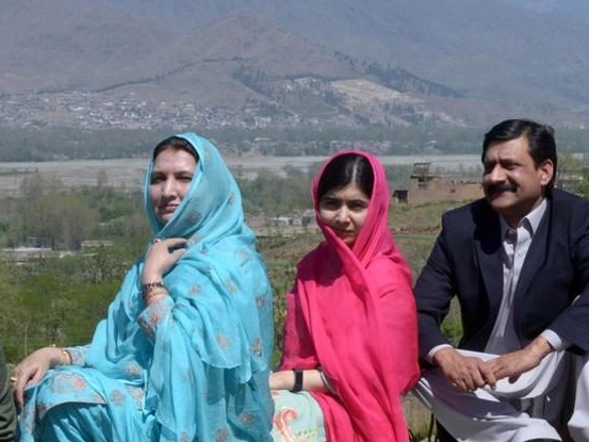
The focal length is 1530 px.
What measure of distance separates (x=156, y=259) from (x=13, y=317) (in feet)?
121

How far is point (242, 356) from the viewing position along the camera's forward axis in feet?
14.2

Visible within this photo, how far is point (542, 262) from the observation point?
4905 millimetres

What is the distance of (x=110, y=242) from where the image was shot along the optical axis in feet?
256

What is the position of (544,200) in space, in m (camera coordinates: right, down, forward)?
(0.81, -0.07, 4.99)

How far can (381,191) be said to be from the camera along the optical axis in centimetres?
480

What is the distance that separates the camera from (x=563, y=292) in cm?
486

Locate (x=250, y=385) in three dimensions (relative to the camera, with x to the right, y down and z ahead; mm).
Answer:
(-125, 471, 4378)

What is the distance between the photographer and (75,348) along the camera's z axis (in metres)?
4.70

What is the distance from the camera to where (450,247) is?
5.03 meters

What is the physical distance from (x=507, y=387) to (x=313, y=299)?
2.18ft

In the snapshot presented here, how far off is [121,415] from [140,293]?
42cm

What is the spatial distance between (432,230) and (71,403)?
50.4 metres

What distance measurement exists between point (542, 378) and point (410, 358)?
16.6 inches

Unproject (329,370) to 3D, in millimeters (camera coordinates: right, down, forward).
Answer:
(107, 457, 4686)

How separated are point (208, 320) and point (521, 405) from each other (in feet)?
3.77

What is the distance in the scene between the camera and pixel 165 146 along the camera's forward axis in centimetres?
464

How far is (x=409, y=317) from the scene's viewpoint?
15.6ft
